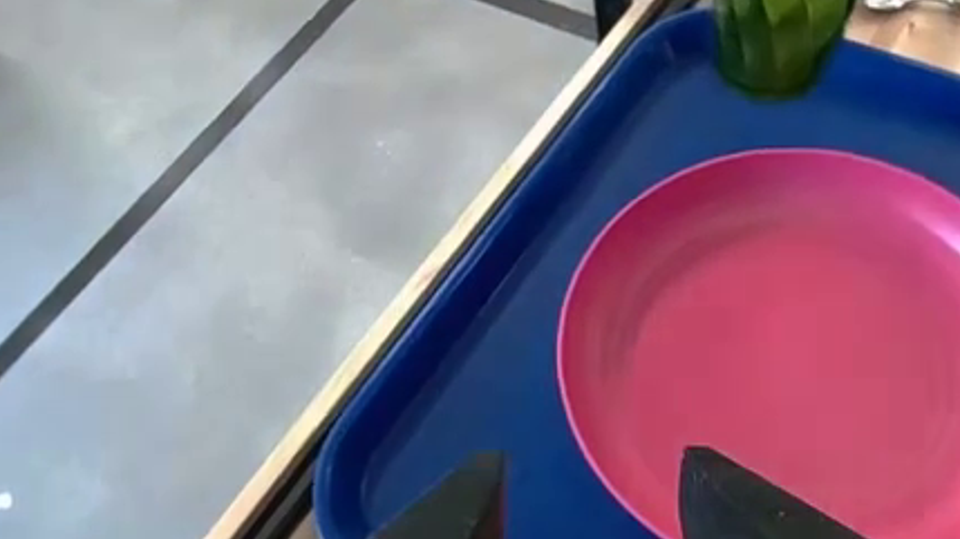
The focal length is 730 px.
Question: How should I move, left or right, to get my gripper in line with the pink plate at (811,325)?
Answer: right

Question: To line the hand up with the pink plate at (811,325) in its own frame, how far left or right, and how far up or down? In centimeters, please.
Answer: right 15 cm and down 7 cm

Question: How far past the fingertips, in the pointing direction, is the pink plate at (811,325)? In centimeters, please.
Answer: 30 cm

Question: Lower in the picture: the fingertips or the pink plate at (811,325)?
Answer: the fingertips

